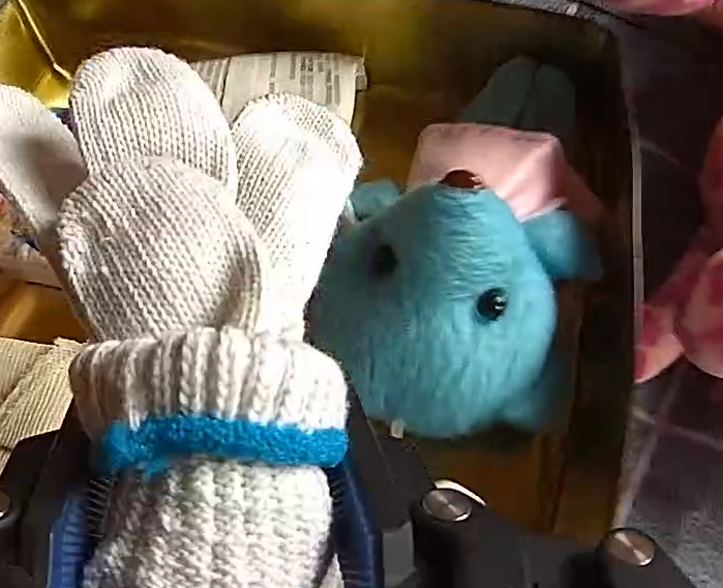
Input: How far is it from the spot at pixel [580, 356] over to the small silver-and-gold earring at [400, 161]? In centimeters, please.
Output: The camera can't see the small silver-and-gold earring from here.
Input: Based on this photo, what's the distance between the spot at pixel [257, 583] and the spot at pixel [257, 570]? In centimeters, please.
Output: Around 0.2 centimeters
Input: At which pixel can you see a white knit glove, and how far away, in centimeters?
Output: [197, 244], 9.1 centimeters
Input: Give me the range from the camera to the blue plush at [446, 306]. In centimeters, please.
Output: Around 15.8 centimeters
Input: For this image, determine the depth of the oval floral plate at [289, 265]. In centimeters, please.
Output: I can't spot any oval floral plate.
